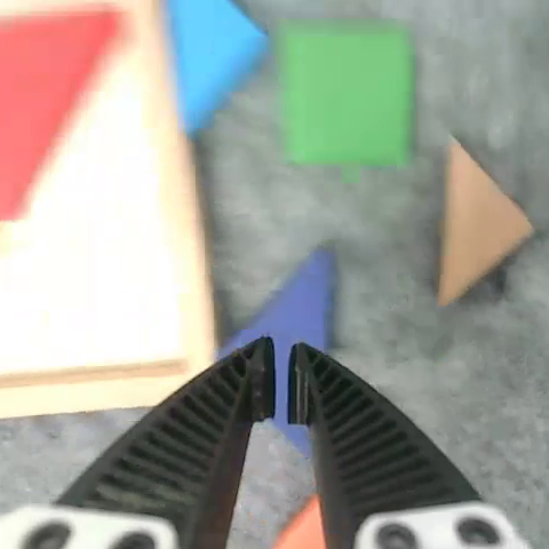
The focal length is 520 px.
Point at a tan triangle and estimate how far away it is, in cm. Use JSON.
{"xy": [475, 223], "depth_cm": 15.1}
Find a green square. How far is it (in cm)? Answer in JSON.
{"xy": [348, 94], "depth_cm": 14.5}
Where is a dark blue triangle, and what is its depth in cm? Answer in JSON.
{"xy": [294, 307], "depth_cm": 15.4}
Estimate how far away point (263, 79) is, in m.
0.153
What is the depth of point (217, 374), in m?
0.108
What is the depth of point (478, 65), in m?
0.150
